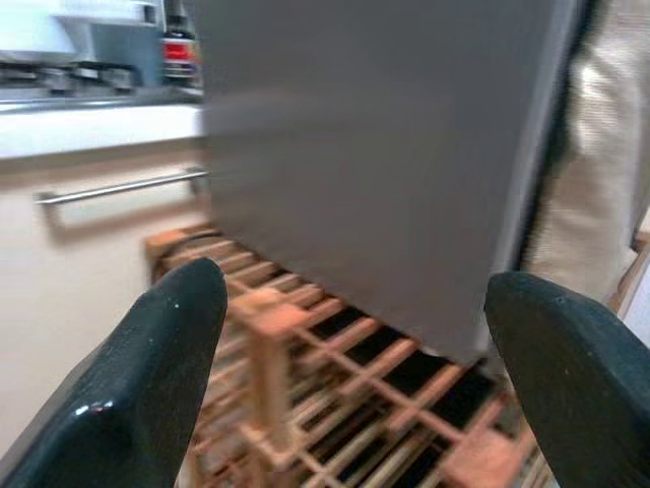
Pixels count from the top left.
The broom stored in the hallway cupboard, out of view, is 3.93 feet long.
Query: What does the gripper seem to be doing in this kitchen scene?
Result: Reaching toward a grey panel
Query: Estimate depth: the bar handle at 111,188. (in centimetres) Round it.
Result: 51 cm.
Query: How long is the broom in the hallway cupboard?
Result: The broom is 3.93 feet long.
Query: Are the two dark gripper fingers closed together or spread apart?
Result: The two fingers are spread apart.
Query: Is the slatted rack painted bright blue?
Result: No, the slatted rack is a brownish, wood-like colour.
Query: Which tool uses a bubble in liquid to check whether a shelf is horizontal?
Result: A spirit level
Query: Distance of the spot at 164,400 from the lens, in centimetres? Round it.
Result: 6 cm.
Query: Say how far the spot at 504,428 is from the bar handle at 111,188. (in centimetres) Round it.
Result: 50 cm.
